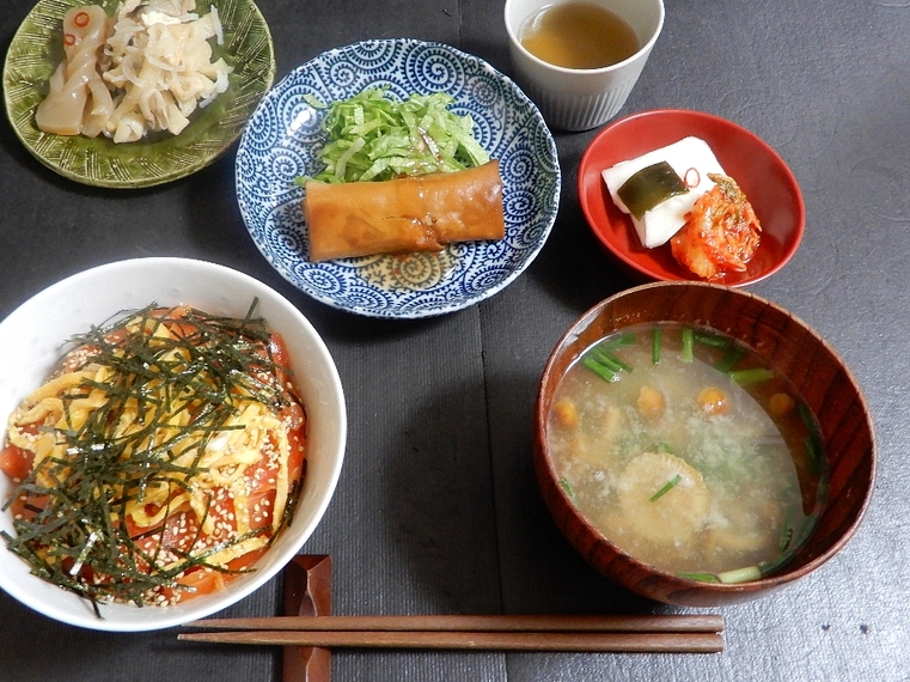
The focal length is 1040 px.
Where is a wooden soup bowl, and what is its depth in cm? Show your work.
Pixel: (775, 352)
Endpoints: (541, 383), (873, 469)
Apparent span = √((873 − 541)² + (469 − 383)²) = 343 px
Actual span ≈ 12.8 cm
Depth = focal length × actual span / apparent span = 1040 × 12.8 / 343 = 38.8 cm
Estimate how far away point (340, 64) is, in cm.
53.5
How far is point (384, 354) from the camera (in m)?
0.471
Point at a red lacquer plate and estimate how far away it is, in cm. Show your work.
Pixel: (732, 158)
Endpoints: (579, 170), (804, 211)
Apparent span = √((804 − 579)² + (211 − 170)²) = 229 px
Actual span ≈ 10.9 cm
Depth = focal length × actual span / apparent span = 1040 × 10.9 / 229 = 49.5 cm
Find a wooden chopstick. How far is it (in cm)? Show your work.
Pixel: (465, 640)
Endpoints: (183, 635), (719, 645)
Apparent span = √((719 − 183)² + (645 − 635)²) = 536 px
Actual span ≈ 20.3 cm
Depth = focal length × actual span / apparent span = 1040 × 20.3 / 536 = 39.4 cm
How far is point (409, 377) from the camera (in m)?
0.466
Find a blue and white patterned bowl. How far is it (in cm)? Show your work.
Pixel: (396, 274)
Endpoints: (236, 166), (559, 190)
Apparent span = √((559 − 236)² + (190 − 166)²) = 324 px
Actual span ≈ 15.9 cm
Depth = focal length × actual span / apparent span = 1040 × 15.9 / 324 = 51.0 cm
